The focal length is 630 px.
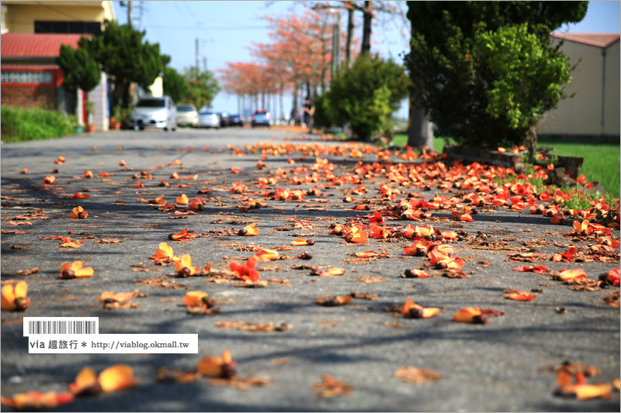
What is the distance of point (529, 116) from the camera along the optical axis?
32.0 ft

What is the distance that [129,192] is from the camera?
7355 millimetres

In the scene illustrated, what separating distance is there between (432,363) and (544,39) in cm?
961

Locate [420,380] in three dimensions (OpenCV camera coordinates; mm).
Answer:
(348, 551, 2004)

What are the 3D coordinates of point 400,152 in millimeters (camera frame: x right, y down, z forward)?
(2336, -1416, 16469)

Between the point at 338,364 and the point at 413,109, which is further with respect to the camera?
the point at 413,109

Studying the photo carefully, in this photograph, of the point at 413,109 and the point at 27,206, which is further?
the point at 413,109

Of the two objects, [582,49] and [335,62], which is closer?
[582,49]

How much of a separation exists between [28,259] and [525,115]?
8036mm

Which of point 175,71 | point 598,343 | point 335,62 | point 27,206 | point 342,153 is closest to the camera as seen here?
point 598,343

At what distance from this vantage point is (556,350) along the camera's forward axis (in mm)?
2314

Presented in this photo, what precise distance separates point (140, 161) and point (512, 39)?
7171 mm

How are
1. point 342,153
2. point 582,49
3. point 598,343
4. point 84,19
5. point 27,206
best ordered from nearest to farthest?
point 598,343 → point 27,206 → point 342,153 → point 582,49 → point 84,19

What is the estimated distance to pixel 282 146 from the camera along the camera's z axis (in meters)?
18.8

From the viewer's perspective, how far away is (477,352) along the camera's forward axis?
89.0 inches

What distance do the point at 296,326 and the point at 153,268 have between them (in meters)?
1.30

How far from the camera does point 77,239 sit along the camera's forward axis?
14.3 ft

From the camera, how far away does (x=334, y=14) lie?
37812 mm

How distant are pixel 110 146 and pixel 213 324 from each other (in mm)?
16273

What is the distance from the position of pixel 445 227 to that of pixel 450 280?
182 cm

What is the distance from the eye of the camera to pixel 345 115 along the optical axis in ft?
81.0

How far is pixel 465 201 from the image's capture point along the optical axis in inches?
261

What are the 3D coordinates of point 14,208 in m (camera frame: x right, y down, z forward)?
(-2.83, 0.02, 6.04)
